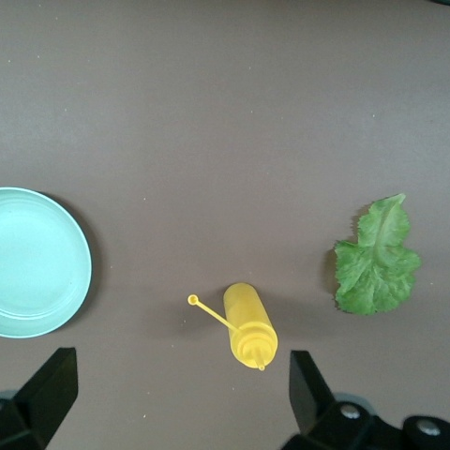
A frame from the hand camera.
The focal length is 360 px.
Q1. Sweeping your gaze from the left side of the picture, which of the ruffled green lettuce leaf near (378,257) or the yellow squeeze bottle near (247,328) would you notice earlier? Answer in JSON.
A1. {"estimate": "the yellow squeeze bottle"}

Q2. With the photo rotated by one half turn, is the ruffled green lettuce leaf near (378,257) to the right or left of the yellow squeeze bottle near (247,328)? Answer in JSON.
A2. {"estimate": "left"}

Q3. To push the mint-green plate near (13,263) out of the shot without it ever being centred, should the camera turn right or left? Answer in JSON.
A3. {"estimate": "right"}

